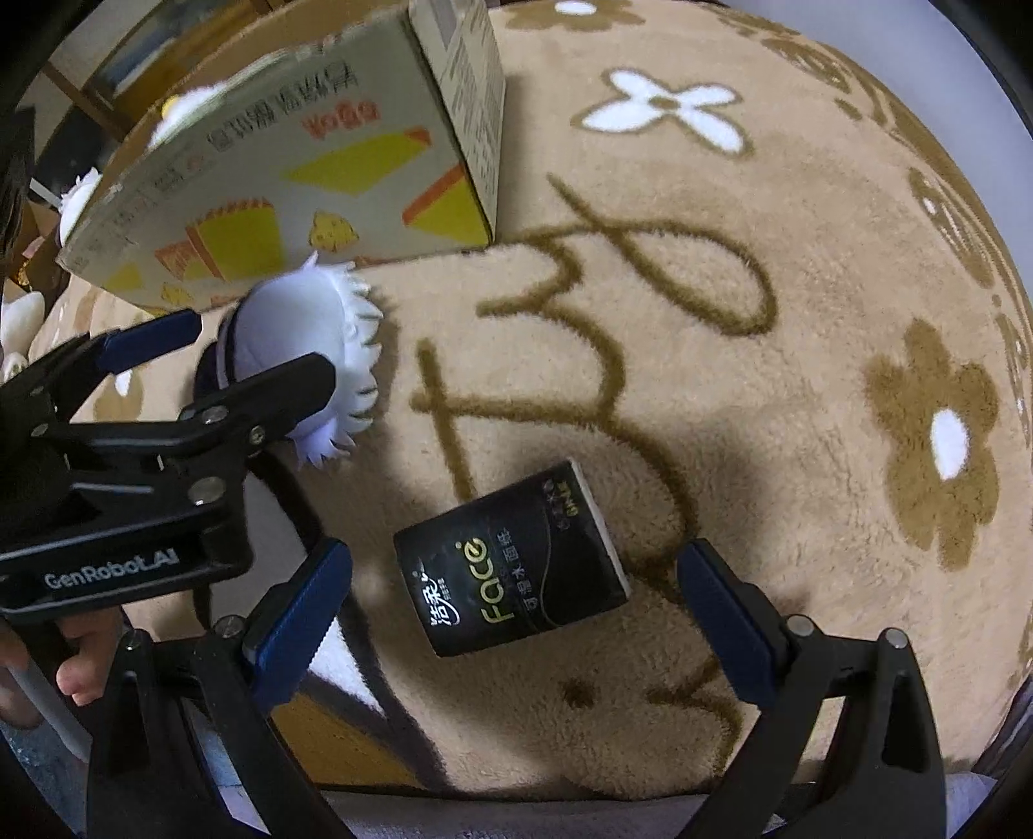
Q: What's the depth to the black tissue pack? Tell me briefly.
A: Estimated at 107mm.
